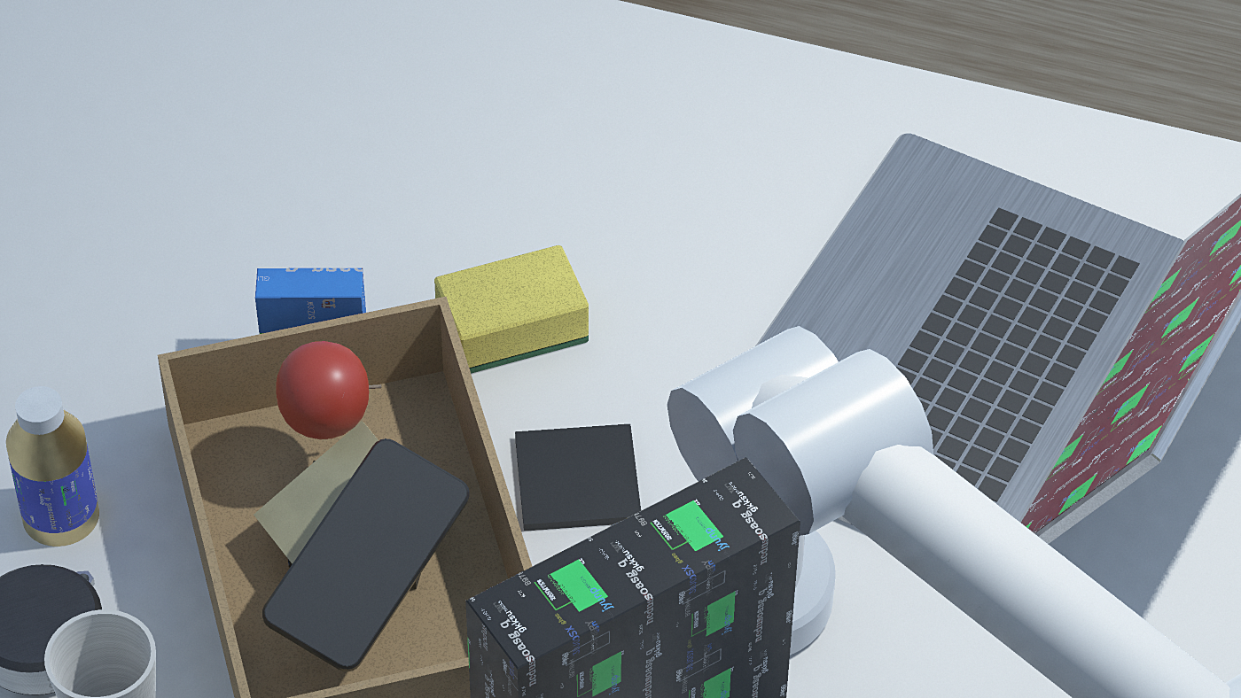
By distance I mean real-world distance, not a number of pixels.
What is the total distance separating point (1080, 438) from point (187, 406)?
1.996ft

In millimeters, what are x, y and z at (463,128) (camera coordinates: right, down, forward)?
(-117, -164, 2513)

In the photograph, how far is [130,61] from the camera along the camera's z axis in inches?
100.60

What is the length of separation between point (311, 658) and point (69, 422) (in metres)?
0.221

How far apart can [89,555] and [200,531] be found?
0.386 ft

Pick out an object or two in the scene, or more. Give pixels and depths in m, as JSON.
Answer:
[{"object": "laptop", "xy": [1025, 324], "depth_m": 2.378}, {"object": "phone", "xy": [365, 554], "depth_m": 2.167}]

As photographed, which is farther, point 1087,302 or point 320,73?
point 320,73

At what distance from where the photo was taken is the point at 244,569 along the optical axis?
2.250 meters

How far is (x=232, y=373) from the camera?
7.547 feet

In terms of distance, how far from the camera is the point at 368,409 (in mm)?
2337

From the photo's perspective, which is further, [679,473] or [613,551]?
[679,473]

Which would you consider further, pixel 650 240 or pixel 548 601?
pixel 650 240

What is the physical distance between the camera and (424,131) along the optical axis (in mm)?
2511

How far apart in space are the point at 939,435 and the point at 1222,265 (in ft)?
0.737

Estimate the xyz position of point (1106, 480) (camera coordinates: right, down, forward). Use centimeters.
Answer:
(30.6, 8.3, 212.3)

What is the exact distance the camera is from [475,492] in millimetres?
2292

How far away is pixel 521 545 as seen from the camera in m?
2.175

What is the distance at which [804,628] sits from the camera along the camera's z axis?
2193 millimetres
